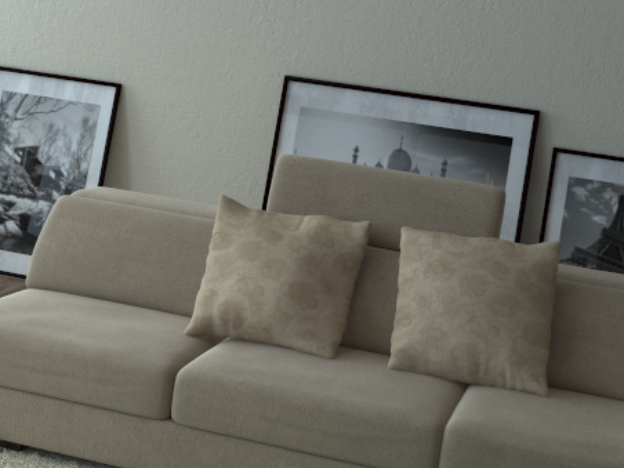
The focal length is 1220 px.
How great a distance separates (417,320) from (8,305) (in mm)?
1302

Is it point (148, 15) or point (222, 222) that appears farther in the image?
point (148, 15)

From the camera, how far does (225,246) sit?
3990 millimetres

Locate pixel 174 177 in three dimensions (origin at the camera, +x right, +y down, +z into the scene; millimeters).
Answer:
(-657, -273, 5871)

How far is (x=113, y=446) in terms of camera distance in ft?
12.0

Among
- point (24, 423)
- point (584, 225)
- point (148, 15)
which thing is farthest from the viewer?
point (148, 15)

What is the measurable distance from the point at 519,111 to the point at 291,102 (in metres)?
1.04

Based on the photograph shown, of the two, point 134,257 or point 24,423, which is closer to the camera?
point 24,423

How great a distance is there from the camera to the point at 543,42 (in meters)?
5.32

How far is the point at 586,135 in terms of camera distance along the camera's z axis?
5323 millimetres

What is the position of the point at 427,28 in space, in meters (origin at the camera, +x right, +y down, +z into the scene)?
(0.52, -0.92, 5.44)

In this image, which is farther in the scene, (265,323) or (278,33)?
(278,33)

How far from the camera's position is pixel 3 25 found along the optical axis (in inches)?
237

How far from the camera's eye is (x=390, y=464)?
343 cm

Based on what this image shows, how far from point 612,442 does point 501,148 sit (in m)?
2.22

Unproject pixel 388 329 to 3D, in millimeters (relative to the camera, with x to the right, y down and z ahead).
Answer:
(244, 300, 3934)

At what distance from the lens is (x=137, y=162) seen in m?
5.91

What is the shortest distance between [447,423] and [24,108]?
3315mm

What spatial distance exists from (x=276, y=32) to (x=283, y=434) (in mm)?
2607

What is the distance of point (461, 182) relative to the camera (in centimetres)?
404

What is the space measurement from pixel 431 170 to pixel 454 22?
669mm

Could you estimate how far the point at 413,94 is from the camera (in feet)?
18.0

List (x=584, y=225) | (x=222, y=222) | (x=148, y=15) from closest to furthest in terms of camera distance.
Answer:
(x=222, y=222) < (x=584, y=225) < (x=148, y=15)
